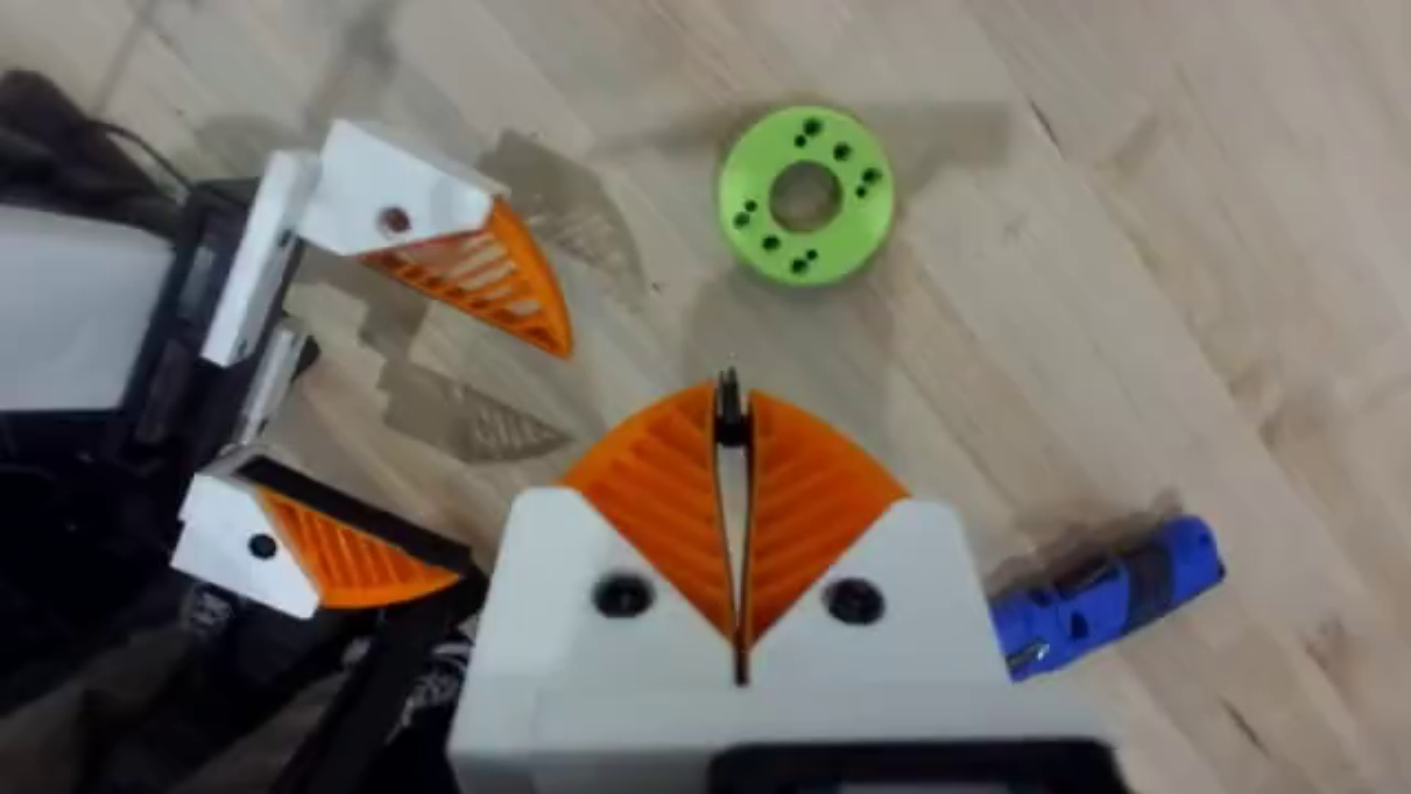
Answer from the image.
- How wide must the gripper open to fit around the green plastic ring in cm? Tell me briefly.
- Around 8.8cm, I'd say.
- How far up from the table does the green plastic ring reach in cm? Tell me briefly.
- It's 2.1cm tall.
